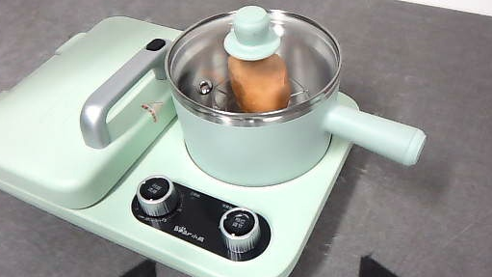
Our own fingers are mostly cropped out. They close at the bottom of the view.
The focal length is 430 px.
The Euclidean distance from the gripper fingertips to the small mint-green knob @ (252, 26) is 0.27 m.
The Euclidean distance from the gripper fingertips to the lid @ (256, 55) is 0.27 m.
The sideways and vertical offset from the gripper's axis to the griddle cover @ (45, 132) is 0.20 m left and 0.05 m down.
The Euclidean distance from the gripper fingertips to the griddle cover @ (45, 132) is 0.37 m.
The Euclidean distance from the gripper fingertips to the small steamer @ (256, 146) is 0.25 m.
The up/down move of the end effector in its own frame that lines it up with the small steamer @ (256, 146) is 0.04 m down.
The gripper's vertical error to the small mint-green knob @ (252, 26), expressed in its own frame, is 0.05 m up.
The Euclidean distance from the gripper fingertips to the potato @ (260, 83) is 0.28 m.
